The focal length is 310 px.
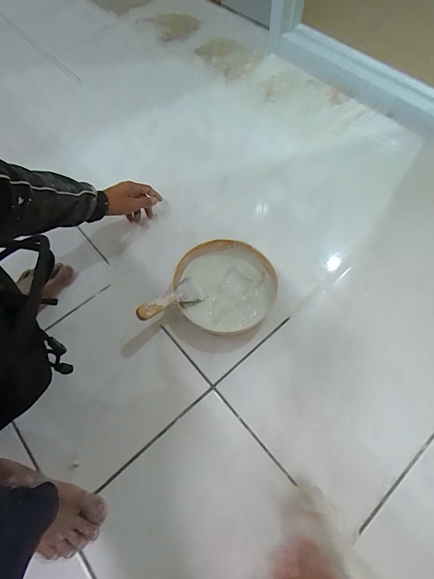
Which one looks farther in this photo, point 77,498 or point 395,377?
point 395,377

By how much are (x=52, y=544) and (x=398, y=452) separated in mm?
547

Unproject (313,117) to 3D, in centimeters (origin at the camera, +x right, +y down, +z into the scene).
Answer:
(27.9, -49.8, 90.1)

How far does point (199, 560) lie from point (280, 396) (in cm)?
26.7

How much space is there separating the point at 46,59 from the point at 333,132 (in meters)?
0.902

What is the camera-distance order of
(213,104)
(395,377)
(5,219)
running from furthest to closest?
(213,104)
(395,377)
(5,219)

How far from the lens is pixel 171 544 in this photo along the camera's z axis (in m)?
0.468

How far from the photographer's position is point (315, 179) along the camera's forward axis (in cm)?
85.7

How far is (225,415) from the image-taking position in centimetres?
54.5

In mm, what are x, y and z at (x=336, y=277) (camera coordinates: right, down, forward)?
(265, -26, 689)

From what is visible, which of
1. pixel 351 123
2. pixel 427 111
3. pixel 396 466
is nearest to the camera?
pixel 396 466

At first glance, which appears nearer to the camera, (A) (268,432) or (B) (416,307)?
(A) (268,432)

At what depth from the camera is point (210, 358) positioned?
0.587 m

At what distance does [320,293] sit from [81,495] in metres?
0.557

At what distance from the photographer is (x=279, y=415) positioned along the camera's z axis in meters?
0.543

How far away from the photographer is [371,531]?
45.7 cm

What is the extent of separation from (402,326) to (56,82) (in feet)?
3.834

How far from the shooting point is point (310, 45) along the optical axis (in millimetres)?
928

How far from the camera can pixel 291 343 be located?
0.597m

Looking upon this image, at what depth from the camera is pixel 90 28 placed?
1022mm

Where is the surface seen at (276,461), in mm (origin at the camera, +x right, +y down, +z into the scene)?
(97, 279, 507)

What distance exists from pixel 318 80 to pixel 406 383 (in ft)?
2.953

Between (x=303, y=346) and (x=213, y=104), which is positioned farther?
(x=213, y=104)
